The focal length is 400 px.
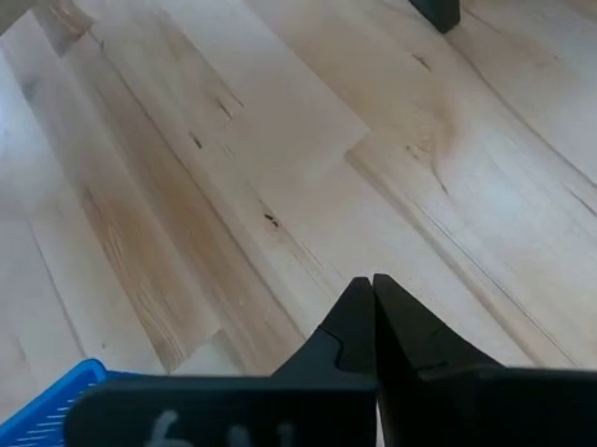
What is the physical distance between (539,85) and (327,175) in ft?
0.380

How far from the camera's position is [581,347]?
6.36 inches

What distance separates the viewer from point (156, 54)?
29.8cm

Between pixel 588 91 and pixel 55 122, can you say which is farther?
pixel 55 122

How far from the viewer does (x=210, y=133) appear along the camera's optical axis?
0.263 metres

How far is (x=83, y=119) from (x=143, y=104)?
5.6 centimetres

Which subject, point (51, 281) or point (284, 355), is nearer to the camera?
point (284, 355)

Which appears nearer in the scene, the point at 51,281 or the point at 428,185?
the point at 428,185

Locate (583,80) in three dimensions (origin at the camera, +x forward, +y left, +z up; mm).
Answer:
(183, -137, 69)

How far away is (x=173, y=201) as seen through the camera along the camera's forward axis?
26.3 centimetres

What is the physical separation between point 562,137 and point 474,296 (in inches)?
3.40

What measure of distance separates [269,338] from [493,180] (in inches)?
5.54

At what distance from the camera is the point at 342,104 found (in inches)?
9.09

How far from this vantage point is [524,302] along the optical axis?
174 mm

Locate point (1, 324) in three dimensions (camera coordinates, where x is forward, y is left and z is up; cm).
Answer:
(29.7, 21.1, -7.2)

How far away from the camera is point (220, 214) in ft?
0.808

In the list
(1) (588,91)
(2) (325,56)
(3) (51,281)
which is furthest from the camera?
(3) (51,281)

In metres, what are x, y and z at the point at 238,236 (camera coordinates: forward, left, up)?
(0.238, 0.035, -0.008)

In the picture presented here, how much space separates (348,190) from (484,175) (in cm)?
6.9

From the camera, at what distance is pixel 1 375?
0.286 meters

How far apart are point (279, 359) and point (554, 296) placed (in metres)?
0.136

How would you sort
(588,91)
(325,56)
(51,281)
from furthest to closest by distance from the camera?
(51,281)
(325,56)
(588,91)

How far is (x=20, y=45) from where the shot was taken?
36.4 cm
